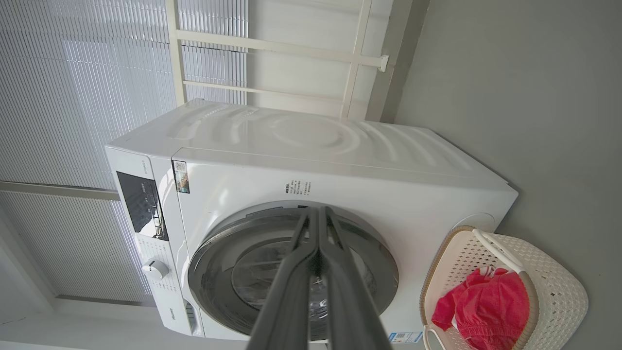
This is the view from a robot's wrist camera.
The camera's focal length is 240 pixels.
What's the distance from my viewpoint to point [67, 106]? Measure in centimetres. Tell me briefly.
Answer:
Point [67, 106] has a depth from the camera of 109 centimetres.
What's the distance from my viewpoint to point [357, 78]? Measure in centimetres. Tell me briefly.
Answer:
Point [357, 78] has a depth from the camera of 108 centimetres.
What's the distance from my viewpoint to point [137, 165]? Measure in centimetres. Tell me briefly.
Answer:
Point [137, 165] has a depth from the camera of 42 centimetres.
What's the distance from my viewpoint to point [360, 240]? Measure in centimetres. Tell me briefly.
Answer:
Point [360, 240] has a depth from the camera of 43 centimetres.
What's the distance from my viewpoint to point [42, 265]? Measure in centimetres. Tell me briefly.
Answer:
Point [42, 265] has a depth from the camera of 153 centimetres.
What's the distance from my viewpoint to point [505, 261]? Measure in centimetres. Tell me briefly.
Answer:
Point [505, 261] has a depth from the camera of 34 centimetres.
